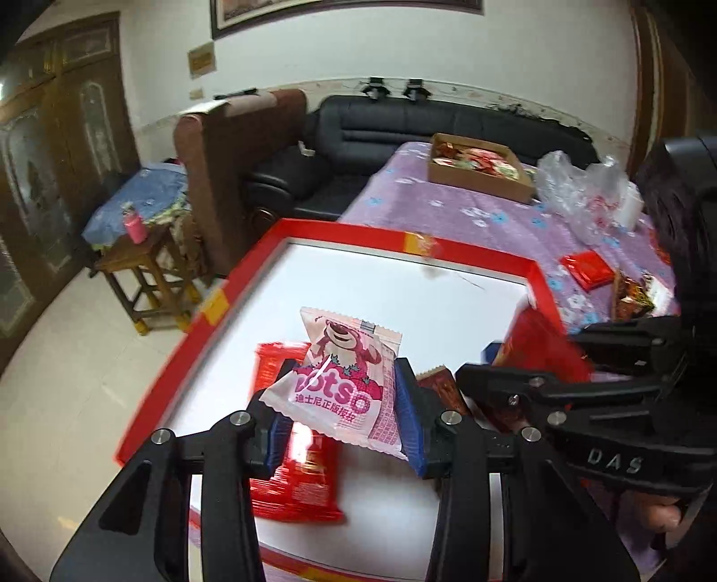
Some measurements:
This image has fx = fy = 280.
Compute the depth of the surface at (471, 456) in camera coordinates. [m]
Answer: ~0.059m.
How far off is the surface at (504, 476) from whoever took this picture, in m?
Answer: ~0.062m.
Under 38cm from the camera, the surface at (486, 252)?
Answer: Yes.
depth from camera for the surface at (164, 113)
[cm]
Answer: ~181.1cm.
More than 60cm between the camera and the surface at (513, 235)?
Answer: No.
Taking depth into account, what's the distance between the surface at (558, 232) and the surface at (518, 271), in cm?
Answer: ~20.7cm.
